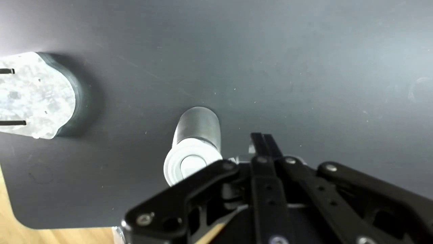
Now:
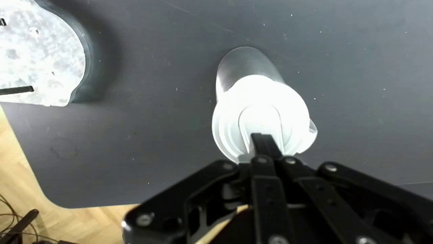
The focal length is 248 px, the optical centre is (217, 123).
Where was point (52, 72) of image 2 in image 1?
[45, 111]
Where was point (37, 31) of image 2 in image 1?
[39, 80]
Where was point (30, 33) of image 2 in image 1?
[33, 81]
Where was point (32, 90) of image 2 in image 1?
[25, 124]
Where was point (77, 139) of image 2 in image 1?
[55, 167]
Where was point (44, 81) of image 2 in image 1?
[37, 118]
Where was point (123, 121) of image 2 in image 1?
[98, 154]
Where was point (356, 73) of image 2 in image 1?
[280, 133]
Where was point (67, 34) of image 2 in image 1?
[64, 85]
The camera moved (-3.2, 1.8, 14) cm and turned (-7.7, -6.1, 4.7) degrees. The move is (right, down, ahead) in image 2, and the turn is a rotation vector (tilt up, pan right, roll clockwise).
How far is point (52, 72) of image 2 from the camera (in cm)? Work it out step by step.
In image 1: (45, 111)
Lens distortion: small
With the camera's turn undone = (45, 111) rotated by (7.7, 6.1, -4.7) degrees = (78, 92)
Disparity in x = 78 − 52 = 26 px
Pixels from centre = 78 − 217 = -139 px
Depth = (focal length × move right − pixels from centre × move ahead) ÷ disparity = (248 × (-3.2) − (-139) × 14) ÷ 26 = (-793.6 − (-1946)) ÷ 26 = 1152.4 ÷ 26 = 44.3 cm
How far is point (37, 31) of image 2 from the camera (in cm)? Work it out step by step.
In image 1: (39, 80)
Lens distortion: small
With the camera's turn undone = (39, 80) rotated by (7.7, 6.1, -4.7) degrees = (68, 62)
Disparity in x = 68 − 37 = 31 px
Pixels from centre = 68 − 217 = -149 px
Depth = (focal length × move right − pixels from centre × move ahead) ÷ disparity = (248 × (-3.2) − (-149) × 14) ÷ 31 = (-793.6 − (-2086)) ÷ 31 = 1292.4 ÷ 31 = 41.7 cm
